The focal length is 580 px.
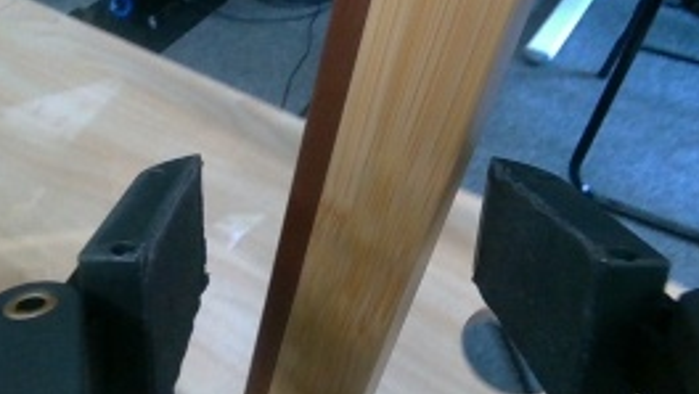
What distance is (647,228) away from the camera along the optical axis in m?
1.115

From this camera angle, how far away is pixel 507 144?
1233 mm

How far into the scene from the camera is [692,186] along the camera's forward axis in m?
1.177

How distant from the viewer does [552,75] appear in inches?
53.73

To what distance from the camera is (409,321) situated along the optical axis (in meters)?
0.311

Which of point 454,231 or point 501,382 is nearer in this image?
point 501,382

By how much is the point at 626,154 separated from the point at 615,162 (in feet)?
0.109

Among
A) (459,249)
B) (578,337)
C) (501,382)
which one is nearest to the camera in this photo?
(578,337)

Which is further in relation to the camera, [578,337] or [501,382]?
[501,382]

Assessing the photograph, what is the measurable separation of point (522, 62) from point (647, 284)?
140.7 cm

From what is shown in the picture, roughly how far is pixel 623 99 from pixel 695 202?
278 millimetres

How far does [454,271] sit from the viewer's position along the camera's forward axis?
0.333 metres

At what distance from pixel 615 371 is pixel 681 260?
1148 mm

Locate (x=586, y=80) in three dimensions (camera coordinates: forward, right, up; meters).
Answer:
(1.354, 0.529, 0.265)

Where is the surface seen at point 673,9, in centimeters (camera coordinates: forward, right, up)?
(153.1, 81.3, 47.7)

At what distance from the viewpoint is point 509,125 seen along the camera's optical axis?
126.4 cm

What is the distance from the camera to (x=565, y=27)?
1.406 m

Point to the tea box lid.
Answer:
(387, 125)
